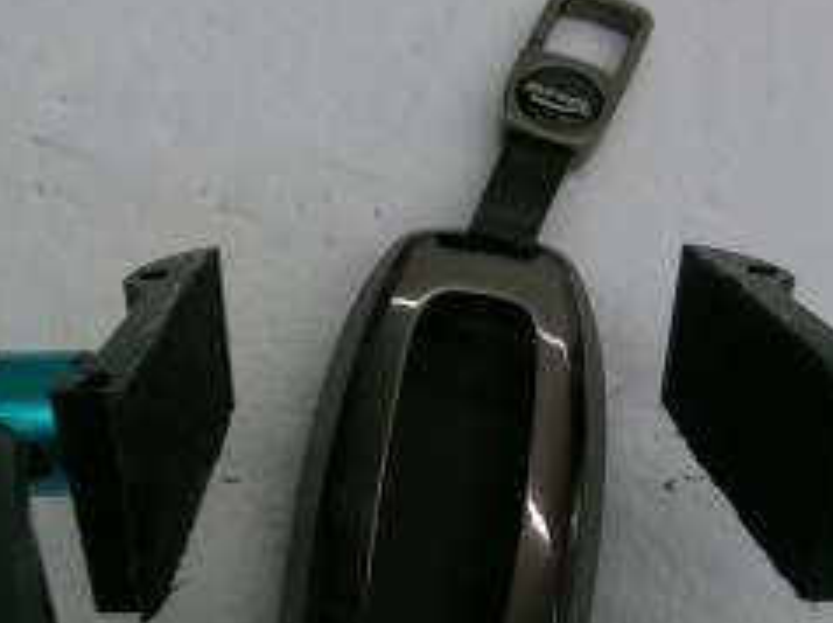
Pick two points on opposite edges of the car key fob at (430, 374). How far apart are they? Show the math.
Physical size ≈ 3.8 cm
Edge pixels: (330, 364), (605, 394)
Size in pixels = sqrt((605 - 330)^2 + (394 - 364)^2) = 277 px
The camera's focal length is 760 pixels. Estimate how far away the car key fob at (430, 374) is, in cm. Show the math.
Depth = focal length * physical size / size in pixels = 760 * 3.8 / 277 = 10.4 cm
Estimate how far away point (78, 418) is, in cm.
6.9
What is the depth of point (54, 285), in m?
0.13
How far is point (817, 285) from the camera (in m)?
0.13
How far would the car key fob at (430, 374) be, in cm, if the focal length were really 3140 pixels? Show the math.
Depth = focal length * physical size / size in pixels = 3140 * 3.8 / 277 = 43.1 cm
